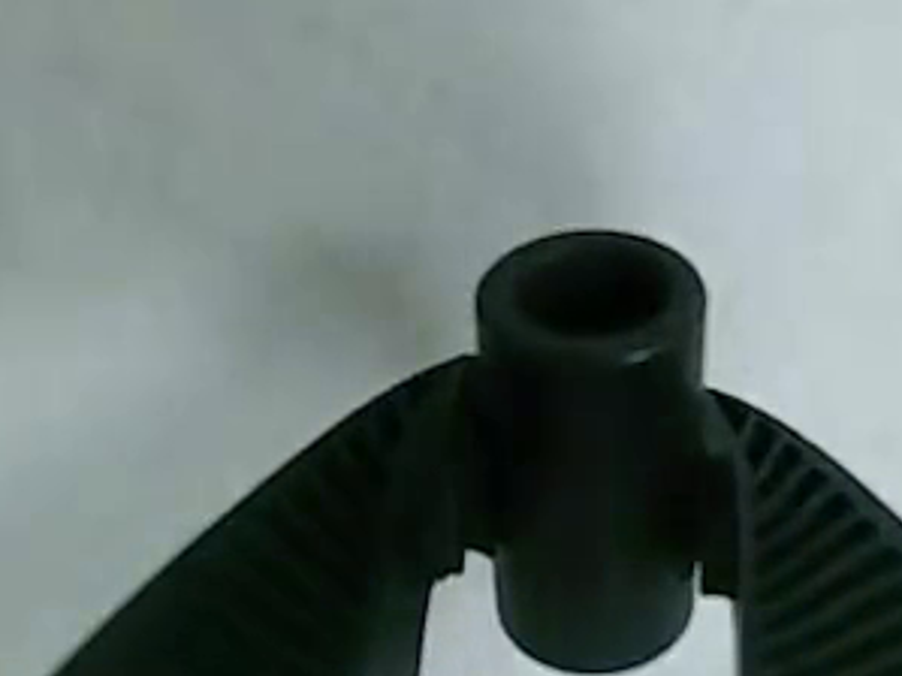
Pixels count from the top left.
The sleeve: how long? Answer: 4.2 centimetres
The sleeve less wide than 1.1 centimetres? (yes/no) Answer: no
